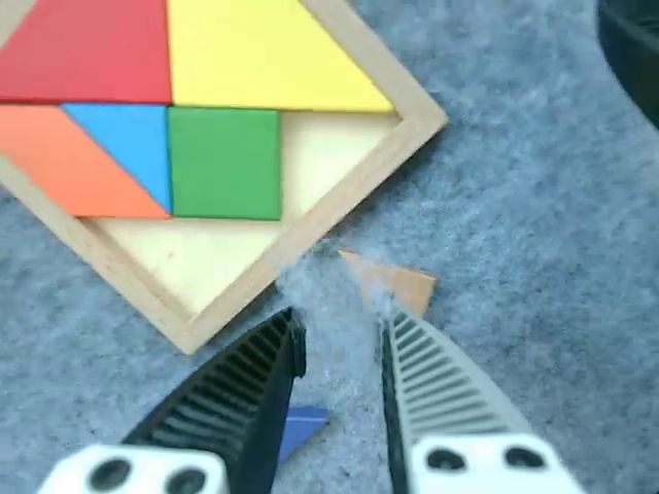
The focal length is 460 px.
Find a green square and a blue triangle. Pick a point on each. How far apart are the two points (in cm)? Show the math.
Green square: at (224, 151), depth ~ 14.6 cm
Blue triangle: at (131, 131), depth ~ 14.5 cm
Gap across the image ~ 3.0 cm
Depth gap = 14.6 - 14.5 = 0.1 cm
Total distance = sqrt(gap across the image**2 + depth gap**2) = sqrt(3.0**2 + 0.1**2) = 3.0 cm
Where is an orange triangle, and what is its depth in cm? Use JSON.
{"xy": [80, 177], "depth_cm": 15.0}
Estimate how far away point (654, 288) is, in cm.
15.9
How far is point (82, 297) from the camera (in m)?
0.170
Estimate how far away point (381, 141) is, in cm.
14.4
